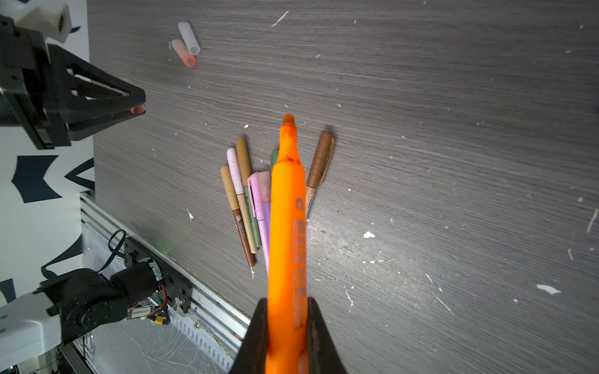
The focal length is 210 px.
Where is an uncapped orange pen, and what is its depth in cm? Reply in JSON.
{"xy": [288, 210], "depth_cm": 8.6}
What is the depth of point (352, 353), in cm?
25.5
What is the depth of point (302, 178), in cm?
9.3
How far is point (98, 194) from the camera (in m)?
0.514
